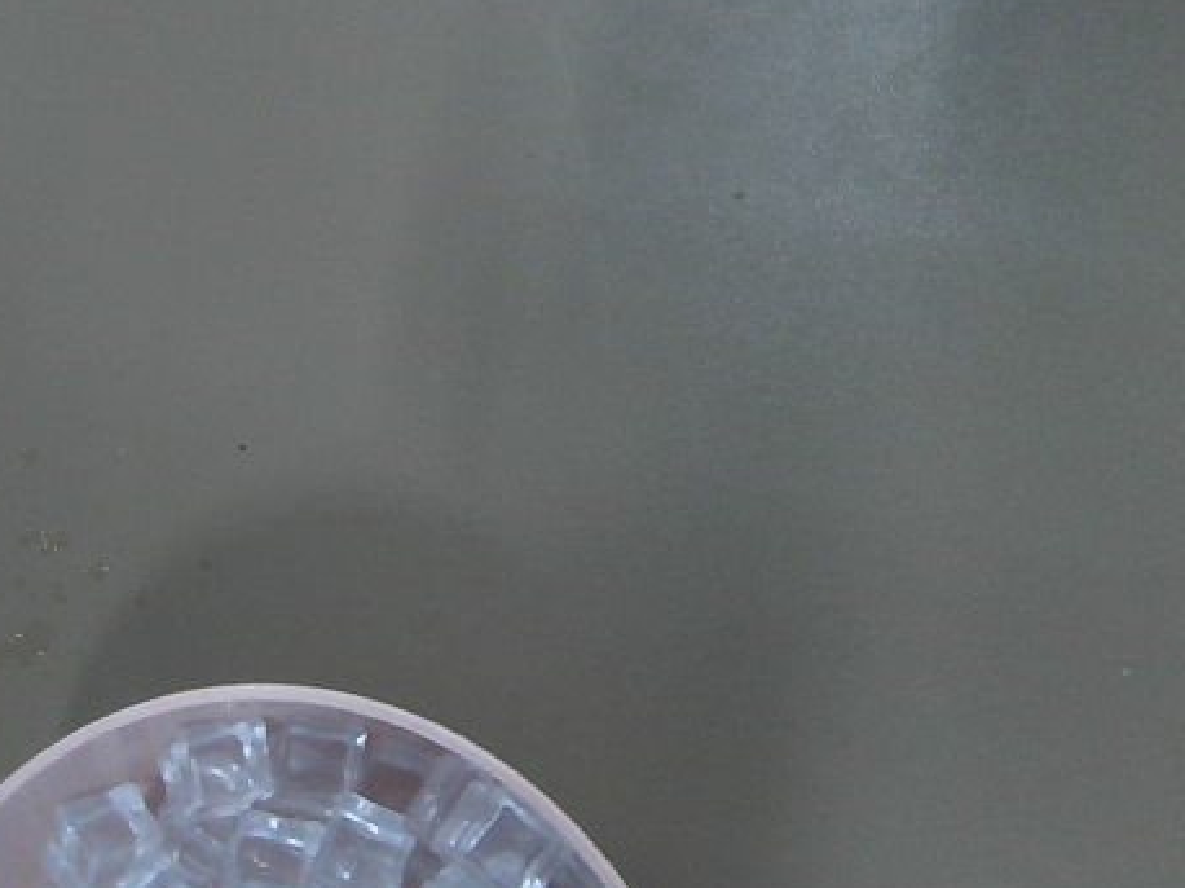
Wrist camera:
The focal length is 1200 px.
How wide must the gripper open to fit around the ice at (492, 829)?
It measures about 1.8 cm.

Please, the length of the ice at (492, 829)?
Roughly 2.7 cm.

